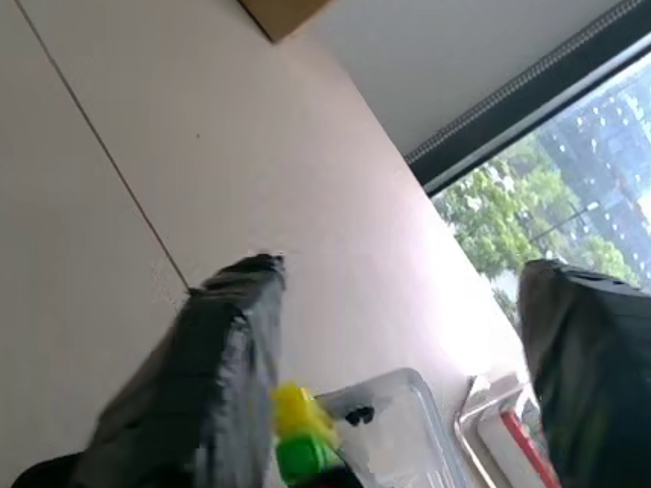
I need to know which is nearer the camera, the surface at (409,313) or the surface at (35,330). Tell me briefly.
I'd say the surface at (35,330).

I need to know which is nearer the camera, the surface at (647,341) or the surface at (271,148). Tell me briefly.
I'd say the surface at (647,341).

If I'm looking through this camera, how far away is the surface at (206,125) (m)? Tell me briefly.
It's about 0.323 meters away.

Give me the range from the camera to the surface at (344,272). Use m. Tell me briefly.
Roughly 0.363 meters from the viewpoint.

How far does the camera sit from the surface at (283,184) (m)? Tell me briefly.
Around 0.362 meters.

